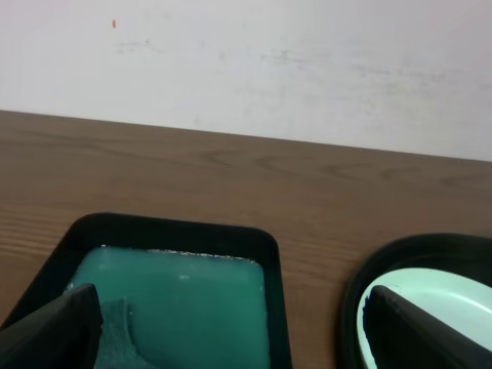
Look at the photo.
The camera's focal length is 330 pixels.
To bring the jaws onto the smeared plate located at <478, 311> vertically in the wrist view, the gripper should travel 16.1 cm down.
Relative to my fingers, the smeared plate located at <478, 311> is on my right.
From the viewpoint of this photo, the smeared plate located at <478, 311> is 29.7 cm away.
